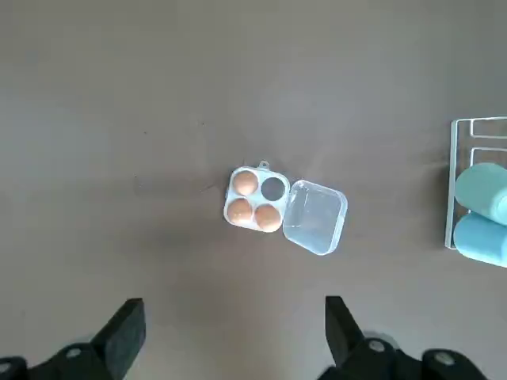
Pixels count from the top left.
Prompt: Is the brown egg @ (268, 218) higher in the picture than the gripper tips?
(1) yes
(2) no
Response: 1

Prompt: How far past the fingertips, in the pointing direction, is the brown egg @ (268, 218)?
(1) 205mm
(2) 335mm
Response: 2

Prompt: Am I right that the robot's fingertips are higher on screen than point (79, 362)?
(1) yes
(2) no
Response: 1

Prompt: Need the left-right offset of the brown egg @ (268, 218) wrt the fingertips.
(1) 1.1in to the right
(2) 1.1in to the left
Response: 1

